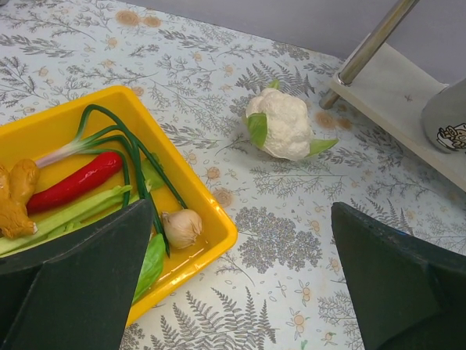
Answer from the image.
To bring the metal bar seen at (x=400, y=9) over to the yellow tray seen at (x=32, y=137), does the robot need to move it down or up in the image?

down

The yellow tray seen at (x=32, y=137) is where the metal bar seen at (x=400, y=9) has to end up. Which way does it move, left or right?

left

